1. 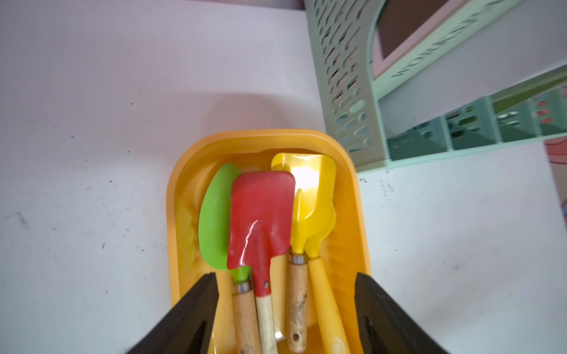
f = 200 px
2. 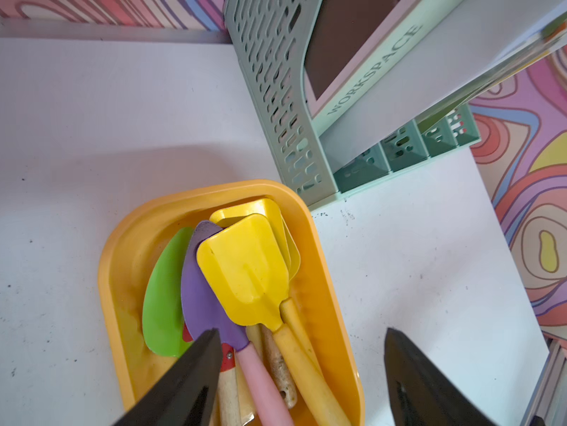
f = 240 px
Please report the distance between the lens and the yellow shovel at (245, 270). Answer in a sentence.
Along the camera's viewing axis, the yellow shovel at (245, 270) is 22.7 centimeters out.

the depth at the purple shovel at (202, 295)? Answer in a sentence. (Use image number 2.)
Along the camera's viewing axis, the purple shovel at (202, 295) is 20.0 centimeters out.

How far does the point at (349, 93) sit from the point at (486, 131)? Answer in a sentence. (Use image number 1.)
The point at (349, 93) lies at a distance from the point at (486, 131) of about 17.2 centimeters.

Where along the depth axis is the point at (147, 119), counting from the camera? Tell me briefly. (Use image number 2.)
The point at (147, 119) sits 24.8 centimeters from the camera.

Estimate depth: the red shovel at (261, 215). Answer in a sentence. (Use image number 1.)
By my estimate, the red shovel at (261, 215) is 18.5 centimeters from the camera.

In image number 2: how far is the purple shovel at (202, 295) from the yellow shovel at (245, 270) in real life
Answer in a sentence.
The segment joining the yellow shovel at (245, 270) and the purple shovel at (202, 295) has a length of 4.2 centimeters.

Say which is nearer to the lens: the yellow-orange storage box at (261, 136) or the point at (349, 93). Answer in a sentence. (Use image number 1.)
From the camera's viewpoint, the closer of the yellow-orange storage box at (261, 136) and the point at (349, 93) is the yellow-orange storage box at (261, 136).

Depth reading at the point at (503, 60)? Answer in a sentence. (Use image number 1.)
Relative to the camera, the point at (503, 60) sits at a depth of 12.7 centimeters.

